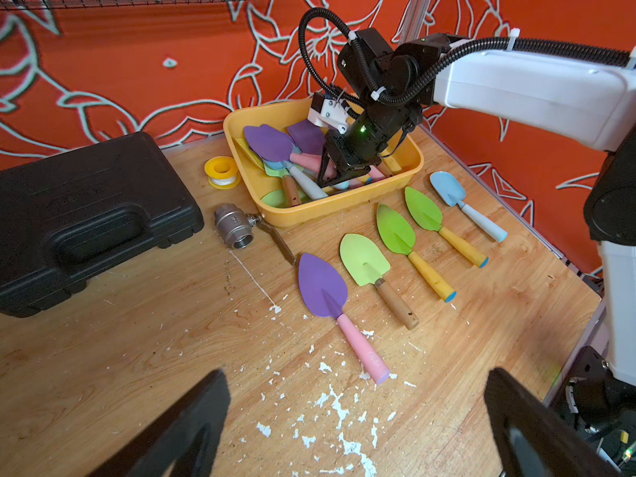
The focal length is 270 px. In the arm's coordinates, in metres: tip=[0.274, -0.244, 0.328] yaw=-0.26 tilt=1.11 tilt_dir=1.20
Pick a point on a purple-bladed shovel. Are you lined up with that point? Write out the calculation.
Purple-bladed shovel: at (320, 280)
Where the gripper would land if lowered straight down: (305, 423)
Gap right in the image ~ 0.005 m
Gap up in the image ~ 0.180 m
Image right, in the arm's axes = (cos(yaw), sin(yaw)) = (cos(-0.26), sin(-0.26)) = (0.966, -0.257)
Image up, in the arm's axes = (-sin(yaw), cos(yaw)) = (0.257, 0.966)
Move = gap right * image right + gap up * image up = 0.005 * (0.966, -0.257) + 0.180 * (0.257, 0.966) = (0.051, 0.173) m
New position = tip + move = (0.274, -0.244) + (0.051, 0.173) = (0.325, -0.071) m
Distance to move = sqrt(0.051**2 + 0.173**2) = 0.180 m
Lined up (within 0.02 m)? 0.180 >= 0.02, so no
